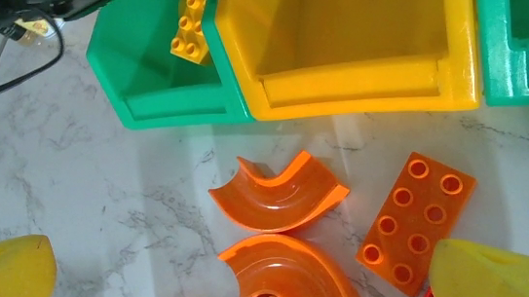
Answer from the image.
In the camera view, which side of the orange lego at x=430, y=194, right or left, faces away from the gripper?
Right.
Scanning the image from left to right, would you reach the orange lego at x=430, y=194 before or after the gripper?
After.
